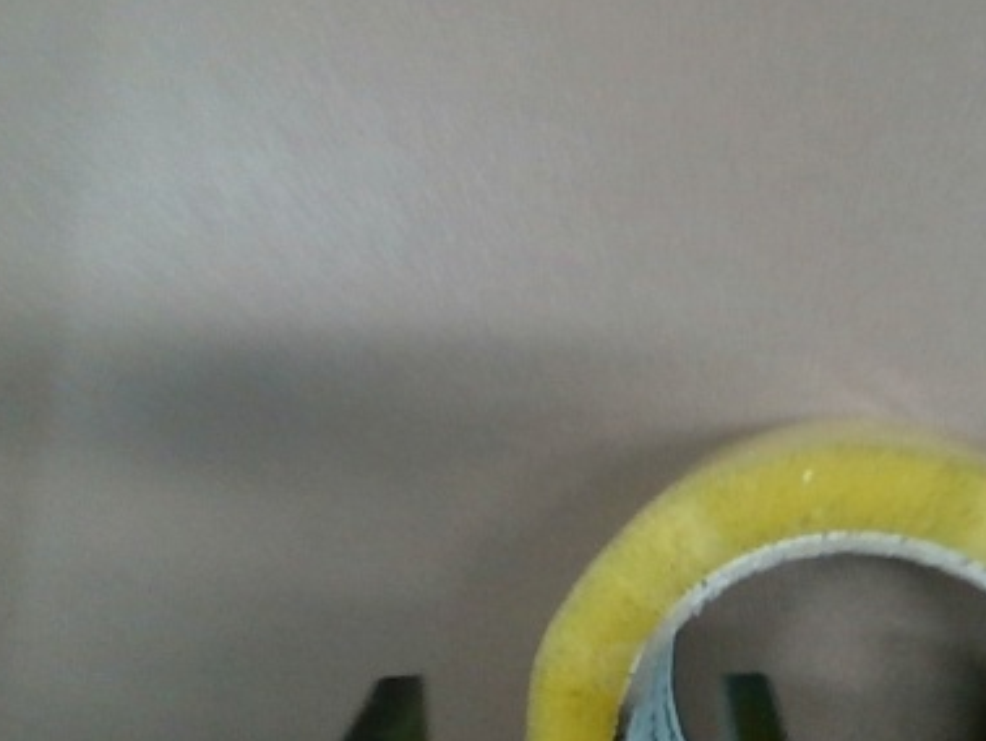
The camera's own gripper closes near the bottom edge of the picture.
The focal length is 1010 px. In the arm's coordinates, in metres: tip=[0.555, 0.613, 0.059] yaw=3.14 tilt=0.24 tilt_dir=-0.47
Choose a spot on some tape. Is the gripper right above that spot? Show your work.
Tape: at (582, 729)
Where the gripper would land: (589, 700)
Error right in the image ~ -0.001 m
Error up in the image ~ -0.005 m
Image right, in the arm's axes = (cos(yaw), sin(yaw)) = (cos(3.14), sin(3.14)) = (-1.000, 0.002)
Image up, in the arm's axes = (-sin(yaw), cos(yaw)) = (-0.002, -1.000)
Move = error right * image right + error up * image up = -0.001 * (-1.000, 0.002) + (-0.005) * (-0.002, -1.000) = (0.001, 0.005) m
Goal = tip + move = (0.555, 0.613) + (0.001, 0.005) = (0.556, 0.618) m
Distance to move = sqrt(0.001**2 + 0.005**2) = 0.005 m
Lined up (within 0.02 m)? 0.005 < 0.02, so yes
